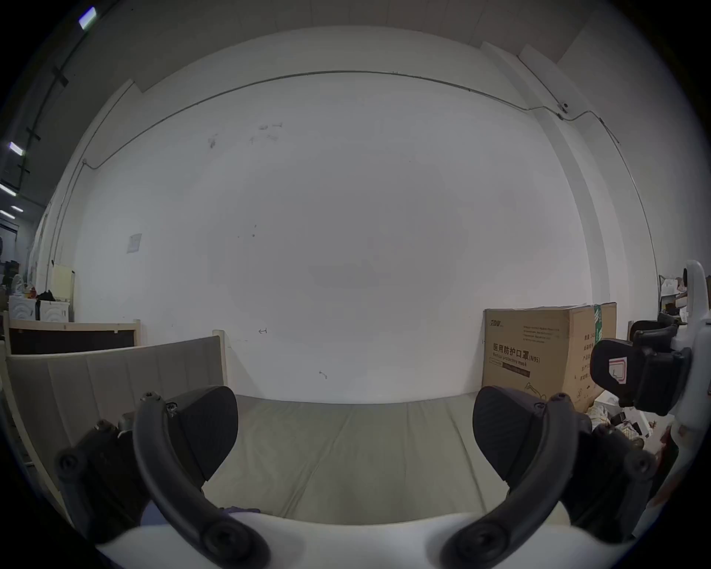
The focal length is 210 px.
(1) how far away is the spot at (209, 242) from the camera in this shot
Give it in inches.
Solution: 43.6 inches
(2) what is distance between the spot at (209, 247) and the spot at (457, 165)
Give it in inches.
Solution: 66.6 inches
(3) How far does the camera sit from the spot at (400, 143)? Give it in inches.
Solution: 46.2 inches
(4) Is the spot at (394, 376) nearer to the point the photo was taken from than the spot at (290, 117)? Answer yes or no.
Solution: yes
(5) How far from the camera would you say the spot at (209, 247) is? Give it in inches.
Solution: 43.4 inches
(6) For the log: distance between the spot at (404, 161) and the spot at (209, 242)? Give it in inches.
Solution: 52.5 inches
